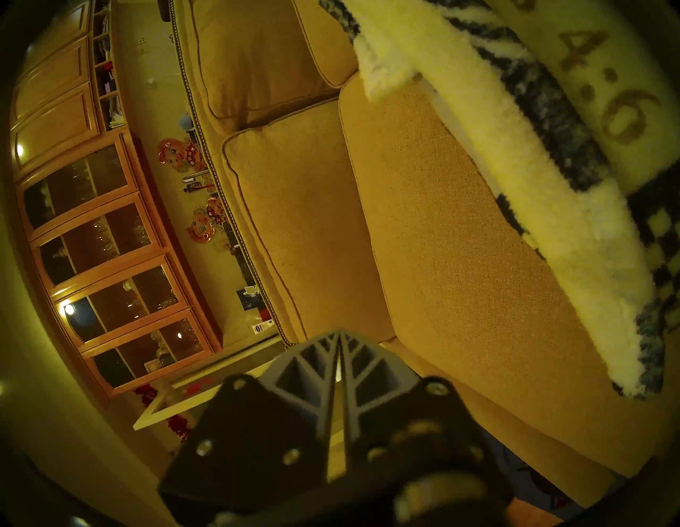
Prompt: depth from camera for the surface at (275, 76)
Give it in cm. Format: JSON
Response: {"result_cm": 51.4}

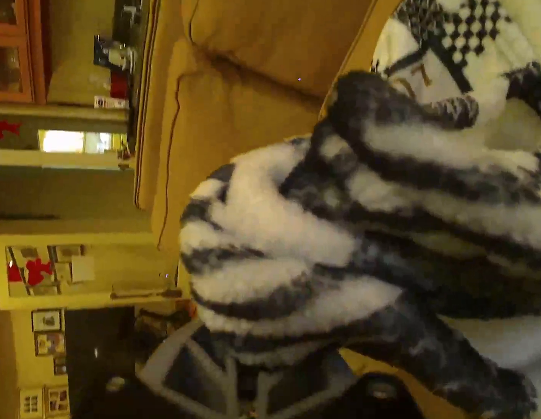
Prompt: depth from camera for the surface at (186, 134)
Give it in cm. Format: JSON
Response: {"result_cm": 75.3}

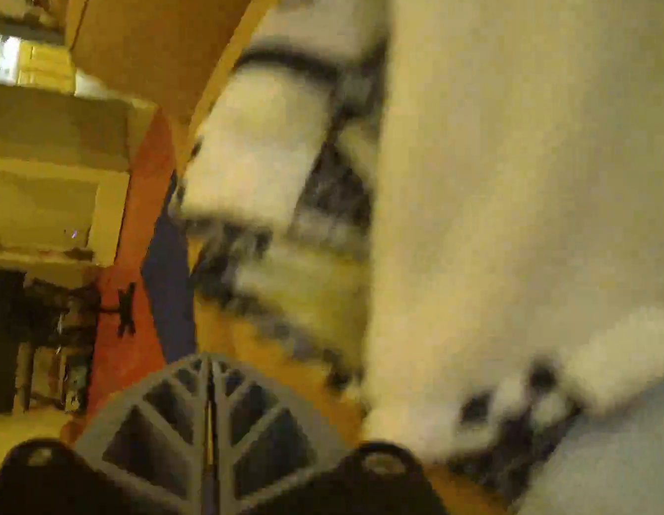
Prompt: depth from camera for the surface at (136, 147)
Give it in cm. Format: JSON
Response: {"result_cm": 339.9}

